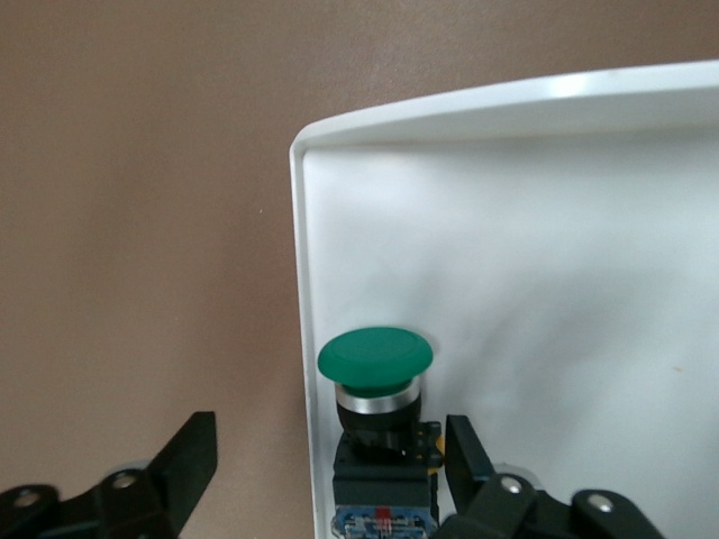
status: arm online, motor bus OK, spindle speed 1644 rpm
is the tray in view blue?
No, the tray is white.
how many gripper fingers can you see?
Two gripper fingers are visible.
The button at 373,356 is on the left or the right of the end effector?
Right.
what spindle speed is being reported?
1644 rpm
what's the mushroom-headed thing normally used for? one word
Pressing
